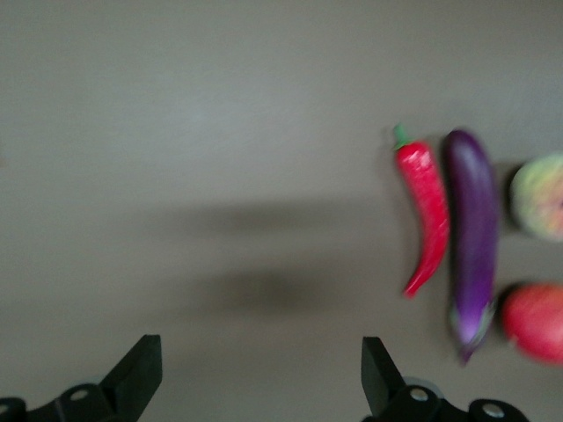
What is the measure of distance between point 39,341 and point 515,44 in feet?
1.82

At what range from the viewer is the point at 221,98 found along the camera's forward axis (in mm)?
316

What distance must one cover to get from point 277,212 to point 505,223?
0.25m

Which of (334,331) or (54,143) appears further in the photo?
(334,331)

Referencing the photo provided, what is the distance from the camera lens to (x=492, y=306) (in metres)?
0.36

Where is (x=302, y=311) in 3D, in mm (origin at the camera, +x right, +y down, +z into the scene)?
(19, 101, 355)

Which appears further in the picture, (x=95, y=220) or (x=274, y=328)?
(x=274, y=328)

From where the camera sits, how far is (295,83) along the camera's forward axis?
321mm

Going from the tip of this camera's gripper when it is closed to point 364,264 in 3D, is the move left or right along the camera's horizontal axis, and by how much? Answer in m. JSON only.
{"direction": "right", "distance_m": 0.094}

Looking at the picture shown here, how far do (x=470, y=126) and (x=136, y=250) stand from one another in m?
0.36

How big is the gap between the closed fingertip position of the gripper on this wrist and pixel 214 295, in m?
0.19

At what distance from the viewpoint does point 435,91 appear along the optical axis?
0.34 metres

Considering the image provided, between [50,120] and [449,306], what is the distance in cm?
44.0

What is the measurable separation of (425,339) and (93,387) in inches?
14.04

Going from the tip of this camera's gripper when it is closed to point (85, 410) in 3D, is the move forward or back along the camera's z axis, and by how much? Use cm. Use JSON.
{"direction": "back", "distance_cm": 6.9}

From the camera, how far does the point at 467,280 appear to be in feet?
1.12

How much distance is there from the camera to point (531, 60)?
34.3 centimetres

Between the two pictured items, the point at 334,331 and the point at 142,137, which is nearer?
the point at 142,137

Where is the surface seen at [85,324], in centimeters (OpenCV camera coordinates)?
(-19.4, 10.8, 33.1)

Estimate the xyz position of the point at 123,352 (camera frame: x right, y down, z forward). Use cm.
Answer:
(-16.1, 13.9, 33.9)

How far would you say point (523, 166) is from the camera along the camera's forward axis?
33.7 centimetres

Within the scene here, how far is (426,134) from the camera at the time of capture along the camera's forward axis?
0.34 m

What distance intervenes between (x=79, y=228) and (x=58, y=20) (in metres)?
0.18

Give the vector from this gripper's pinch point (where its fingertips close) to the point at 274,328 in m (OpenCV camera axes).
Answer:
(0.001, 0.056, 0.190)

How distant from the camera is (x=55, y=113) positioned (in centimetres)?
30.1
